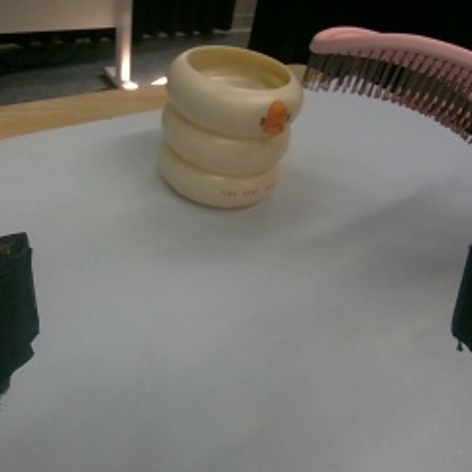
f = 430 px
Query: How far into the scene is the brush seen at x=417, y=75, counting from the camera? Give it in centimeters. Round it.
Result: 22 centimeters
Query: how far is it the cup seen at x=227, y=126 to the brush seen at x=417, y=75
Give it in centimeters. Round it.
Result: 12 centimeters
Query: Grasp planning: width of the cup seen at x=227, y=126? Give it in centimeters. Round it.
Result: 10 centimeters
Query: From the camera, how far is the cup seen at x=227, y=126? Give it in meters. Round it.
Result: 0.29 meters
